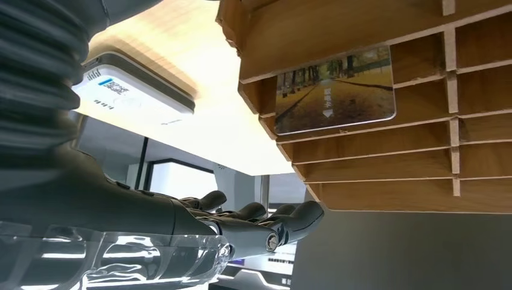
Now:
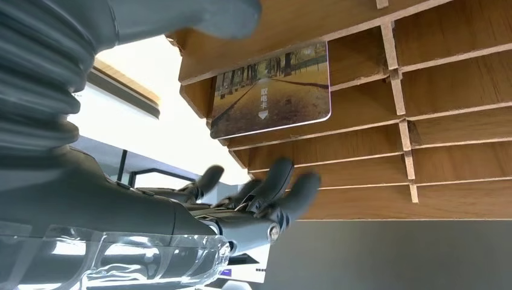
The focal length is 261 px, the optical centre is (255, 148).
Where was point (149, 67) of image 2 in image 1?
[191, 64]
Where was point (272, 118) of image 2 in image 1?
[336, 117]
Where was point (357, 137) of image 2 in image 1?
[402, 133]
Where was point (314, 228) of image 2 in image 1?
[344, 219]
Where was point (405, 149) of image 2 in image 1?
[453, 145]
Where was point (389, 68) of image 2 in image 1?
[447, 70]
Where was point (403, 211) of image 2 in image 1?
[443, 204]
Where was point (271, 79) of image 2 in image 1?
[334, 80]
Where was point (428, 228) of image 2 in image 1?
[461, 221]
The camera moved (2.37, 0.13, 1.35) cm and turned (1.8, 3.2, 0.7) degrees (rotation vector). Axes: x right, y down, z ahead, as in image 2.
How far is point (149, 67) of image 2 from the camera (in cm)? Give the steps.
Match in image 1: (191, 64)
Lens distortion: small
Without the rotation = (191, 64) rotated by (-1.8, -3.2, -0.7) degrees = (175, 73)
Parallax in x = 175 − 149 = 26 px
Pixels from centre = 175 − 255 = -80 px
Depth = (focal length × move right − pixels from centre × move ahead) ÷ parallax = (261 × 2.37 − (-80) × 1.35) ÷ 26 = (618.57 − (-108)) ÷ 26 = 726.57 ÷ 26 = 27.9 cm
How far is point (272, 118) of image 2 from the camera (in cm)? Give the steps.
Match in image 1: (336, 117)
Lens distortion: small
Without the rotation = (336, 117) rotated by (-1.8, -3.2, -0.7) degrees = (320, 125)
Parallax in x = 320 − 272 = 48 px
Pixels from centre = 320 − 255 = 65 px
Depth = (focal length × move right − pixels from centre × move ahead) ÷ parallax = (261 × 2.37 − 65 × 1.35) ÷ 48 = (618.57 − 87.75) ÷ 48 = 530.82 ÷ 48 = 11.1 cm
